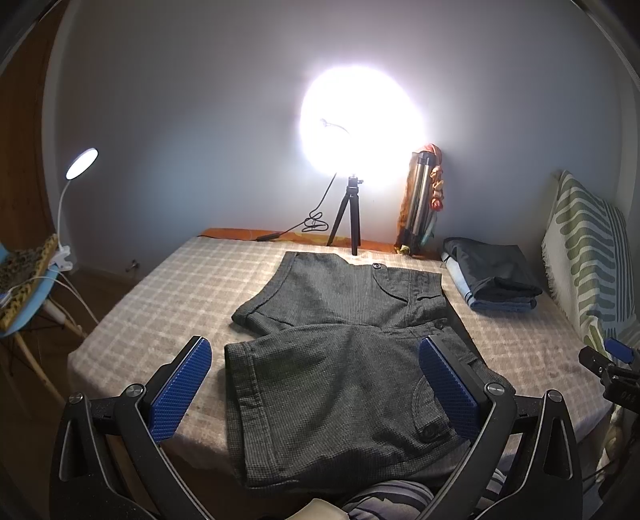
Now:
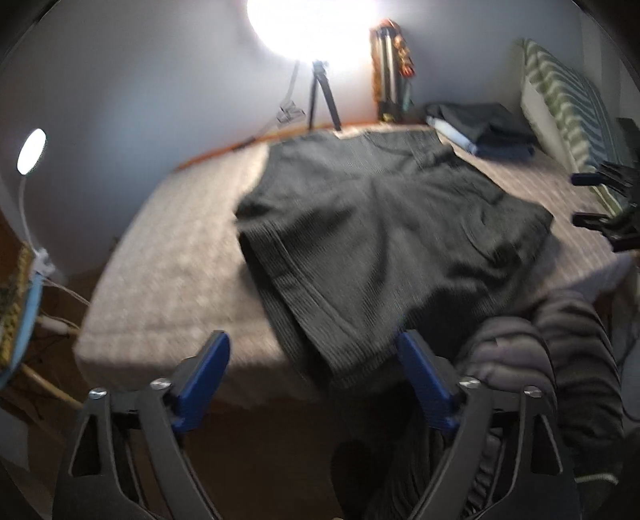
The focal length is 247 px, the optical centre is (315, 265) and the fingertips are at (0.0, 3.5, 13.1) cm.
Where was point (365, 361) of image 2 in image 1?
[271, 482]
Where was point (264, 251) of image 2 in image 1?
[238, 370]
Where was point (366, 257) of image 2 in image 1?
[311, 403]
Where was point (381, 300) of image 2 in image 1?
[306, 442]
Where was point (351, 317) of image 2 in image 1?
[278, 447]
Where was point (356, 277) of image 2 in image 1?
[297, 417]
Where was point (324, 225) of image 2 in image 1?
[292, 364]
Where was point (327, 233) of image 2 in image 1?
[292, 373]
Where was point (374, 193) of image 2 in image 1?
[347, 346]
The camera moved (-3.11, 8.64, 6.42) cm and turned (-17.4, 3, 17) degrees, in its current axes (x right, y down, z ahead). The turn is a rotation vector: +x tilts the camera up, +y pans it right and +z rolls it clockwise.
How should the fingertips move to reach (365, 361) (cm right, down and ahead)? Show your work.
Same point in image 1: (271, 482)
Lens distortion: too large to triangulate
Depth ≈ 15.3 cm
Right of the camera ≈ 3.3 cm
Down from the camera ≈ 6.3 cm
Offset = (right, down, depth) - fingertips = (3.3, 6.3, 15.3) - (0.0, 3.5, 13.1) = (3.3, 2.8, 2.2) cm
Between the fingers? no
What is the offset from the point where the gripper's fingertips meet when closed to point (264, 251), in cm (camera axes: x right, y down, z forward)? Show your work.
Same point in image 1: (238, 370)
Lens distortion: too large to triangulate
Depth ≈ 25.1 cm
Right of the camera = (x - centre x) · depth / focal length = (264 - 315) · 25.1 / 247 = -5.2 cm
Down from the camera = (y - centre y) · depth / focal length = (251 - 265) · 25.1 / 247 = -1.4 cm
Offset = (right, down, depth) - fingertips = (-5.2, -1.4, 25.1) - (0.0, 3.5, 13.1) = (-5.2, -4.9, 12.0) cm
Between the fingers? no
